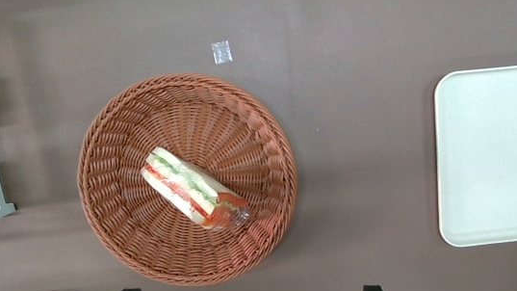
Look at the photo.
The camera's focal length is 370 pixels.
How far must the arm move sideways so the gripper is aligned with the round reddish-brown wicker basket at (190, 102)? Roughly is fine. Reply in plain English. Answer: The lateral move that lines the hand up with the round reddish-brown wicker basket at (190, 102) is 111 millimetres to the left.
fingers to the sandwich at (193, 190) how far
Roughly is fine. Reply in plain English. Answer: The straight-line distance between the gripper tips and the sandwich at (193, 190) is 309 millimetres.
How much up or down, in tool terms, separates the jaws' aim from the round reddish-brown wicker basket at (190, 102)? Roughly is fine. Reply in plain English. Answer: In the end effector frame, the vertical misalignment between the approach axis and the round reddish-brown wicker basket at (190, 102) is 66 millimetres up.
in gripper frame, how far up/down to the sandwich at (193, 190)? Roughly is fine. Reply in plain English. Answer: The up/down offset of the sandwich at (193, 190) from the tool axis, in gripper coordinates, is 39 millimetres down.
